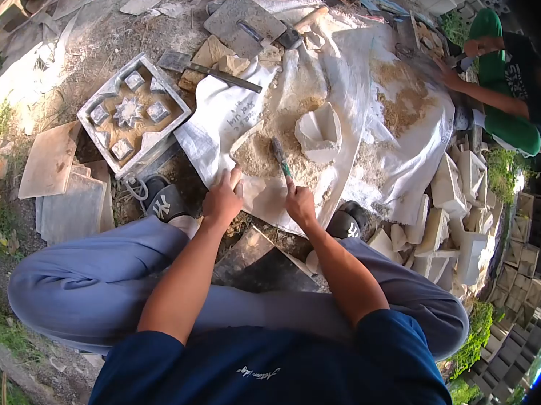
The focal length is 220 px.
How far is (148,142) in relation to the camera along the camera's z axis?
0.43 meters

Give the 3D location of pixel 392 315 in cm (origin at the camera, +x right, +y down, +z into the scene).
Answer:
(19.8, 17.1, 28.0)

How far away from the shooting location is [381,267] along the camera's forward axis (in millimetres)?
473

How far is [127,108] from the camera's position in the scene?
0.41 m

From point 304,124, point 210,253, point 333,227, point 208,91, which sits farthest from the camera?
point 333,227

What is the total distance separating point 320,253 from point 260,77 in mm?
482

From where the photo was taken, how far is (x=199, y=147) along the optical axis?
0.51 m

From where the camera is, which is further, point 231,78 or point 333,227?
point 333,227

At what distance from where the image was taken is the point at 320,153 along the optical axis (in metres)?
0.58

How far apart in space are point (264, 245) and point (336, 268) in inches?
7.03

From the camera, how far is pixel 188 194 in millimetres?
589

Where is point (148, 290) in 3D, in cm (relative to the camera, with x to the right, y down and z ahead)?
(-19.6, 14.6, 30.9)

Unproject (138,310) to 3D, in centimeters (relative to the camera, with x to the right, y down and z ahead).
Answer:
(-18.9, 16.1, 26.0)

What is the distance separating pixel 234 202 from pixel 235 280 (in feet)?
0.62

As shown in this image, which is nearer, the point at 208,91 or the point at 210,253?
the point at 210,253

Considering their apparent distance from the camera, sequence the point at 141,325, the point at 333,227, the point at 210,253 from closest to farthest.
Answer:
the point at 141,325 < the point at 210,253 < the point at 333,227

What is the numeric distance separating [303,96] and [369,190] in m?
0.36

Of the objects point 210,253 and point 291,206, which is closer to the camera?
point 210,253

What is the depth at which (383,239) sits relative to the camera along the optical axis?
0.71 meters

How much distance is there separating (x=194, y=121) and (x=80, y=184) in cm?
38.0

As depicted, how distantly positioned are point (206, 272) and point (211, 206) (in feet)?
0.56

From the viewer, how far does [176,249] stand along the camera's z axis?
17.81 inches

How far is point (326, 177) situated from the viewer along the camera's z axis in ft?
2.13
